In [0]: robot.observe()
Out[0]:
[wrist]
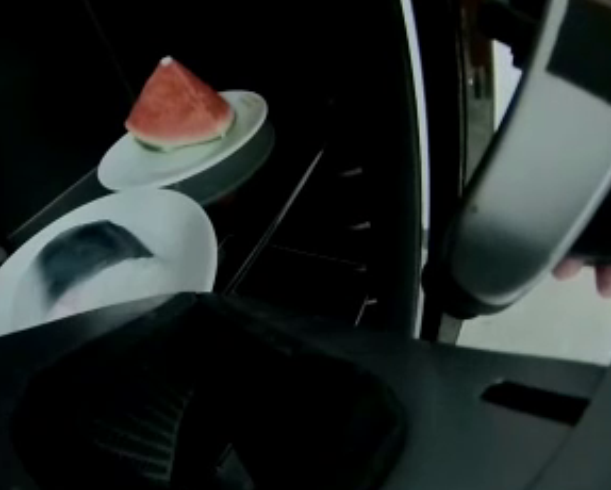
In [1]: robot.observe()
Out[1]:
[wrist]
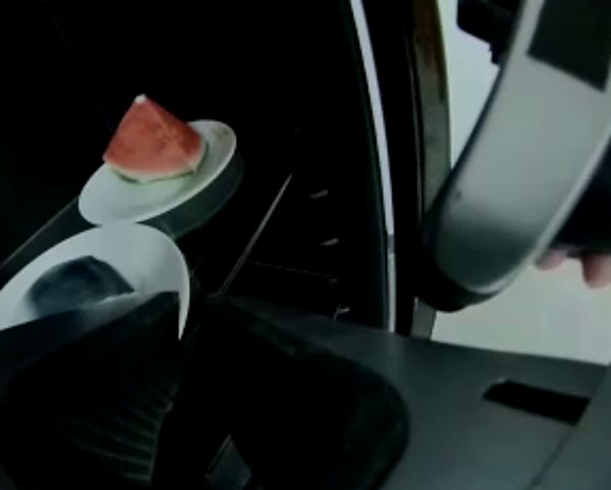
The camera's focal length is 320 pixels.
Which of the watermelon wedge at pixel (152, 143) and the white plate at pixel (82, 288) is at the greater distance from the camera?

the watermelon wedge

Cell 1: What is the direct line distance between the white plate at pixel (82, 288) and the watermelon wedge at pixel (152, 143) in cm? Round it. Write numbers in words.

twelve centimetres

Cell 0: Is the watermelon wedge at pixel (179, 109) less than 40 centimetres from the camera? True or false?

true

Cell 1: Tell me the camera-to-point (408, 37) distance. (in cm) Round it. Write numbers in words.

twenty-two centimetres

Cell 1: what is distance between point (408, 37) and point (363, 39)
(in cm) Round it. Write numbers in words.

three centimetres

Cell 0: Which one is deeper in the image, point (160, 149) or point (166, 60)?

point (160, 149)

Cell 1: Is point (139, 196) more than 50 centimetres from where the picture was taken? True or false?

false

